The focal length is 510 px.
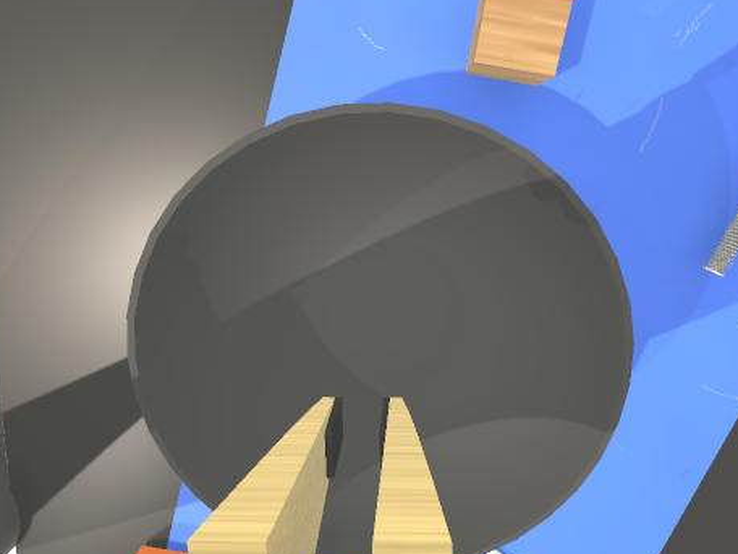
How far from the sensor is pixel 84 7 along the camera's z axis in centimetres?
23.2

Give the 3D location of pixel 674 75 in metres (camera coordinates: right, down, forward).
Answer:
(0.133, -0.088, 0.215)

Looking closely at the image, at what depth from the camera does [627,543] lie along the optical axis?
0.905 feet

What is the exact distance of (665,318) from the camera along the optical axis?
9.53 inches

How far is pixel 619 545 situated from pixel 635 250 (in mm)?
171

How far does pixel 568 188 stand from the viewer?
0.169 metres

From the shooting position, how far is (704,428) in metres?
0.255

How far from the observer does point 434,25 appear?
8.63 inches

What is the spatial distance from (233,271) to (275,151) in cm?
6.5

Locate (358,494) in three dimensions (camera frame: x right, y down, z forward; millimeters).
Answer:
(-5, 105, 241)

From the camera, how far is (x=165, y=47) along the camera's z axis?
234mm

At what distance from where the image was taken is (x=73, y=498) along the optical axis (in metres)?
0.299

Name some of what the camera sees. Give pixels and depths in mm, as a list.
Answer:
- block (520, 28): 188 mm
- bowl (381, 306): 249 mm

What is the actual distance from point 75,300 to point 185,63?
0.131 meters
